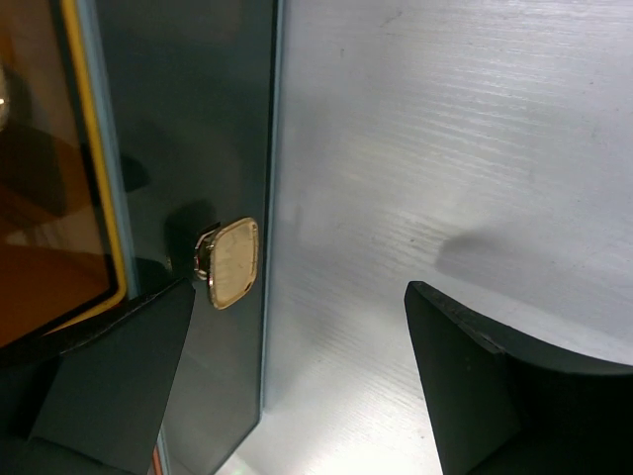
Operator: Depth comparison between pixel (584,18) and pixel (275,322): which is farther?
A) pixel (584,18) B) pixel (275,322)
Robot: B
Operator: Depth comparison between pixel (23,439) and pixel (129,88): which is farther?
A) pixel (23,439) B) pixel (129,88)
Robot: B
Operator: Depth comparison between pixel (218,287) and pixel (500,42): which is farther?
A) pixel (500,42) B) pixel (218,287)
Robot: B
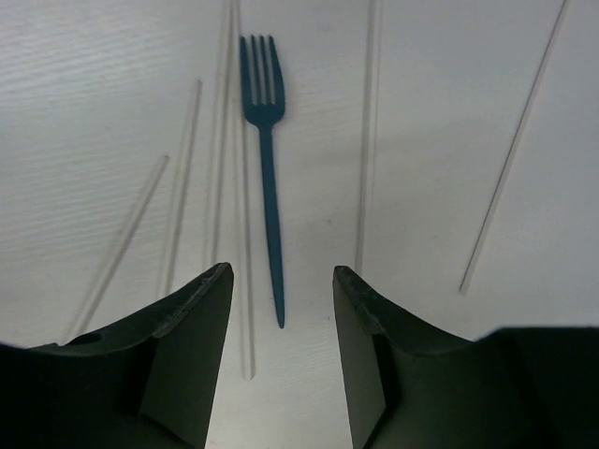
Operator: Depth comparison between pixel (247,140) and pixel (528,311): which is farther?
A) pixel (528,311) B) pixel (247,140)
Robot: A
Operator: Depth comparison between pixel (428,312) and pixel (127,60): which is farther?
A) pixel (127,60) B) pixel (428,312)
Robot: B
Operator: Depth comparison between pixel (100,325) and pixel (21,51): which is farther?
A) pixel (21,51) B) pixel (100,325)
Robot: B
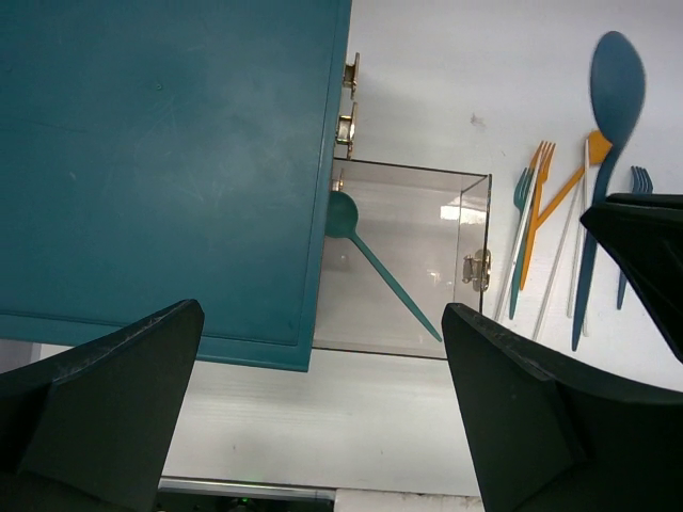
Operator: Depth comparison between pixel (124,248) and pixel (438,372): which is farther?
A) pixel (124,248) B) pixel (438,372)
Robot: B
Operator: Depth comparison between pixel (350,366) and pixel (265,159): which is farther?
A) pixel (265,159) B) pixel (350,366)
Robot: B
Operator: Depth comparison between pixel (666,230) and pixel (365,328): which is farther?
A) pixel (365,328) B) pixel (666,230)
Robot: A
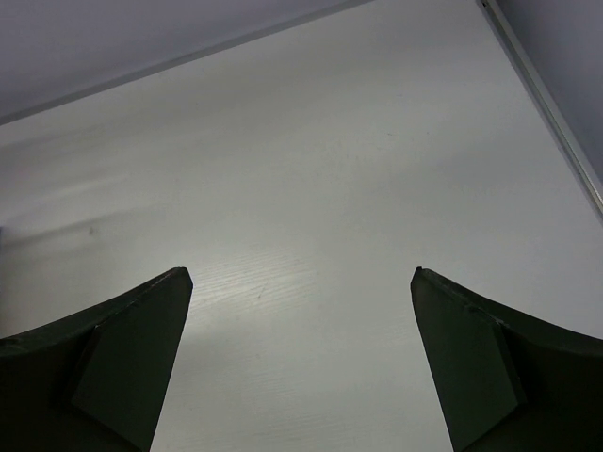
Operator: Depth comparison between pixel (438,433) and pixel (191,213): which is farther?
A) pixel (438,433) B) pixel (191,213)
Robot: B
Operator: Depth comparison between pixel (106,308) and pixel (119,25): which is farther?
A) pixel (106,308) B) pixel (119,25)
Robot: B
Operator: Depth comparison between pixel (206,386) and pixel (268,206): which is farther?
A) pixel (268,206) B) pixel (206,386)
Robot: A
